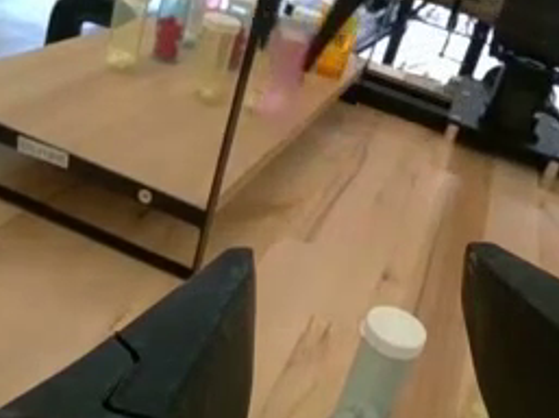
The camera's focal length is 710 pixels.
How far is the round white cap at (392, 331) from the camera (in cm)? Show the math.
Real size ≈ 2.6 cm
Edges: (366, 319), (423, 347)
Size in pixels = √((423 - 366)² + (347 - 319)²) = 64 px
Depth = focal length · real size / size in pixels = 710 · 2.6 / 64 = 28.8 cm
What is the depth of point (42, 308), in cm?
34.5
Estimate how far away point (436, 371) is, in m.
0.39
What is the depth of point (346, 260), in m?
0.47
